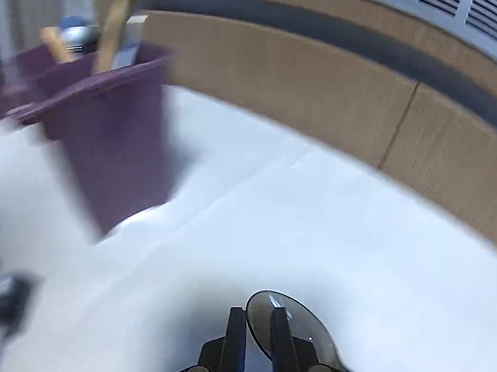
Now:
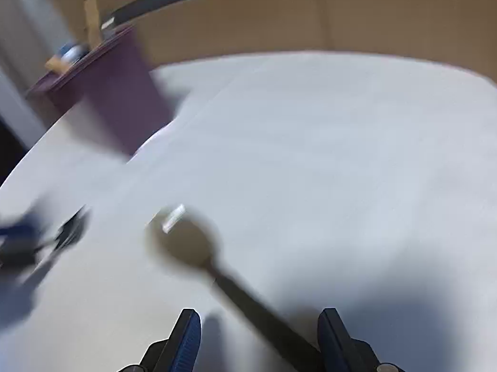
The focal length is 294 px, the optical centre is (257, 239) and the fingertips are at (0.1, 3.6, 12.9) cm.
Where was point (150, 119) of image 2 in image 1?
[141, 192]
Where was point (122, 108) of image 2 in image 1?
[111, 165]
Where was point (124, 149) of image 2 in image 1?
[97, 222]
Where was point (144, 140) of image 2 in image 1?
[127, 217]
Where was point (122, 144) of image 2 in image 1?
[95, 215]
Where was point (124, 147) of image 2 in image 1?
[98, 220]
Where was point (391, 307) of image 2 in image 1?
out of view
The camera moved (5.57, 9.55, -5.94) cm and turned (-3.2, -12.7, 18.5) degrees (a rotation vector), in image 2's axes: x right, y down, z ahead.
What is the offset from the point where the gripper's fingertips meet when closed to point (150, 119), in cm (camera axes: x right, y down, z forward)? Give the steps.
In image 1: (141, 192)
Lens distortion: too large to triangulate
Depth by eye: about 24.9 cm
Right of the camera: about -10.2 cm
Down from the camera: about -11.4 cm
From the fingertips = (right, down, depth) - fingertips = (-10.2, -11.4, 24.9) - (0.1, 3.6, 12.9) = (-10.3, -15.0, 12.0) cm
Between the fingers? no
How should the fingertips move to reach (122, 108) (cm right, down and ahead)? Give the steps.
In image 1: (111, 165)
Lens distortion: too large to triangulate
Depth by eye: about 22.3 cm
Right of the camera: about -12.0 cm
Down from the camera: about -11.7 cm
From the fingertips = (right, down, depth) - fingertips = (-12.0, -11.7, 22.3) - (0.1, 3.6, 12.9) = (-12.1, -15.3, 9.4) cm
Between the fingers? no
